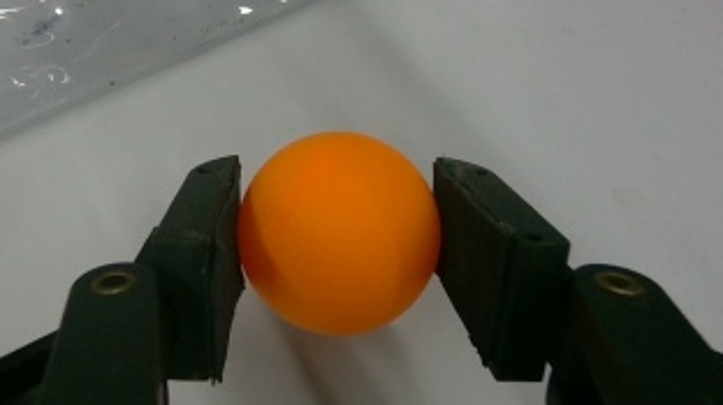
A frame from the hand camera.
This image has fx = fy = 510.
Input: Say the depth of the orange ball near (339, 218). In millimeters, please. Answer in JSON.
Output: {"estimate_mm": 76}
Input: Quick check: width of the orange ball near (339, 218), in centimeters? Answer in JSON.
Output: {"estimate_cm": 3.3}
